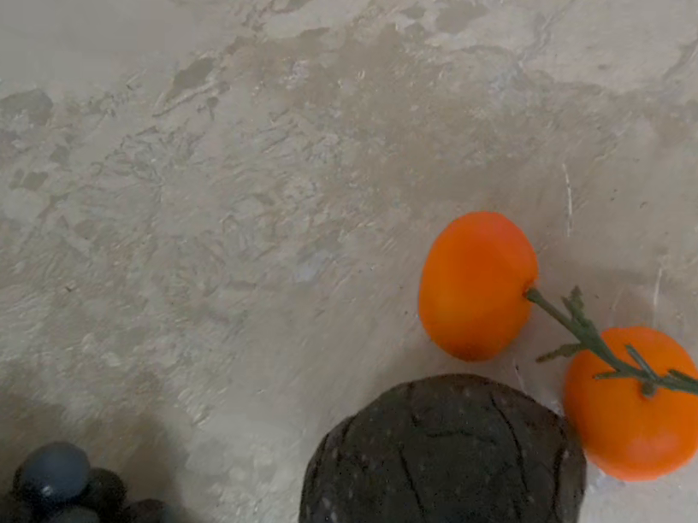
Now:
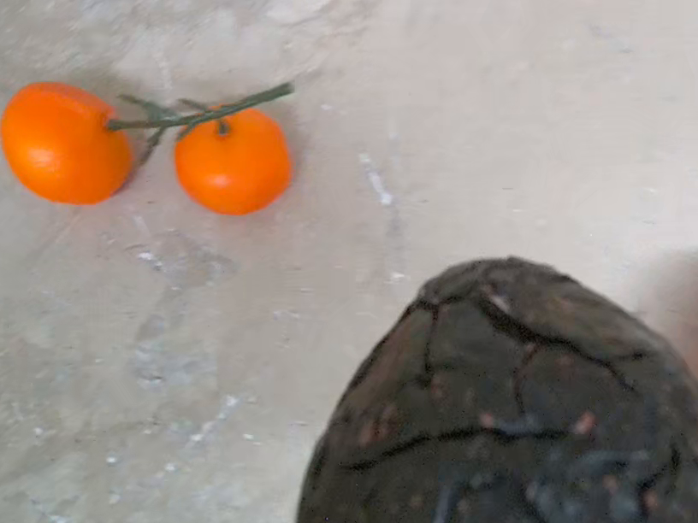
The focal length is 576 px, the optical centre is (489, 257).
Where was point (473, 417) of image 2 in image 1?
moved
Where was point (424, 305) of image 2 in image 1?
moved
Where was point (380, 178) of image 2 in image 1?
out of view
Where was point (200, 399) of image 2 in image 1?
out of view
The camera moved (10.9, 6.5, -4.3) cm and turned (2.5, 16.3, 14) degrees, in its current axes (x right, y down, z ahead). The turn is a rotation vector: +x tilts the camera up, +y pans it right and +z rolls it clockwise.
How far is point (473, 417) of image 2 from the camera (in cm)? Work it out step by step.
Same point in image 1: it moved, so can't triangulate
Depth: about 6.1 cm
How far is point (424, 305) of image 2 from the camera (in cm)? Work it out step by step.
Same point in image 1: it moved, so can't triangulate
Depth: about 7.6 cm
